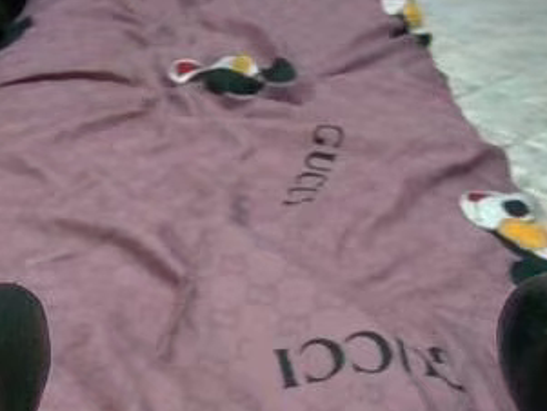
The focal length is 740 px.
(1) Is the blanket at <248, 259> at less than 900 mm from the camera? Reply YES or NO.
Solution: YES
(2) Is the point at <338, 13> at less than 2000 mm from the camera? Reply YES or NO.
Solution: YES
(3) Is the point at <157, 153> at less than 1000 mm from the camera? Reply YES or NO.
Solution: YES
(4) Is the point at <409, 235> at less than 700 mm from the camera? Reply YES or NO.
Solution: YES
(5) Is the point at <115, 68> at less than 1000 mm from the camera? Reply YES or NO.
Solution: YES
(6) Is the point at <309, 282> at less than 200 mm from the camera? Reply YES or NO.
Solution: NO
